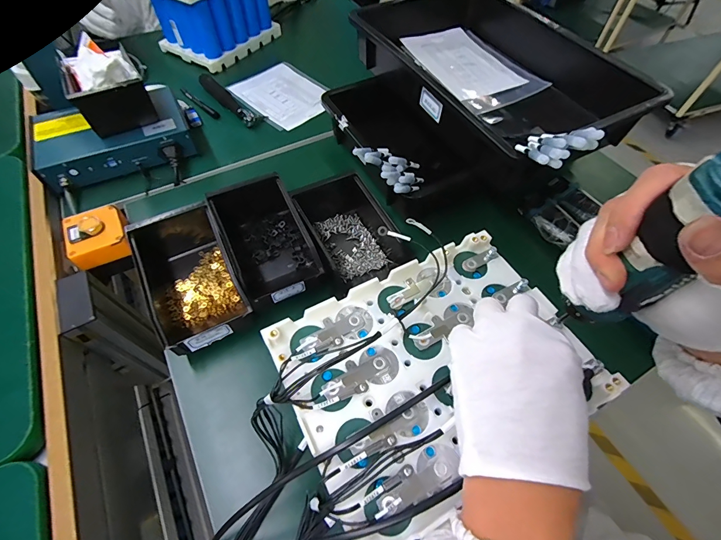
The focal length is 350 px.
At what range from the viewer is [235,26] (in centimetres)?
77.5

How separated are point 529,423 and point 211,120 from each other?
72.4 centimetres

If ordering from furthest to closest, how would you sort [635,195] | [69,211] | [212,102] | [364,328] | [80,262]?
[212,102] > [69,211] > [80,262] > [364,328] > [635,195]

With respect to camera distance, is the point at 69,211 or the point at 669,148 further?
the point at 669,148

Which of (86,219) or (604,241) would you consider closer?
(604,241)

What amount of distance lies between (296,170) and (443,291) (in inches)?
15.57

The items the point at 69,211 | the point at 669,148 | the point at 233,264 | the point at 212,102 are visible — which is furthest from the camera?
the point at 669,148

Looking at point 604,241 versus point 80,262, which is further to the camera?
point 80,262

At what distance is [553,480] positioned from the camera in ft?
0.62

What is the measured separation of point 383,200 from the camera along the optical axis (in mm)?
557

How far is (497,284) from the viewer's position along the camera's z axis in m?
0.33

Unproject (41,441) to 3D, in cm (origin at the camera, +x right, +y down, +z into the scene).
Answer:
(-32.8, 17.7, 35.7)

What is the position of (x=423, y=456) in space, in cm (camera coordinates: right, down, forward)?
(4.5, 13.3, 24.9)

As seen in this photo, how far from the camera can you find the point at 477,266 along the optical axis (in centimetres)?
33.5

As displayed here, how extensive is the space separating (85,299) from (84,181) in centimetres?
23.8

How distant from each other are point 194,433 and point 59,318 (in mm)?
217

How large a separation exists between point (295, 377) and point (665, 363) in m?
0.28

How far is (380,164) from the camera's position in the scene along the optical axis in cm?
48.2

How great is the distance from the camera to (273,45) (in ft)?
2.79

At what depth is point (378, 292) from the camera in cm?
31.8

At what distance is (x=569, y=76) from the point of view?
0.64 metres

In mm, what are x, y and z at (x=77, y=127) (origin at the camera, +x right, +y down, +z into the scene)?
(-464, -234, 568)

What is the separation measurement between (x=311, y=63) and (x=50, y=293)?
2.207 ft
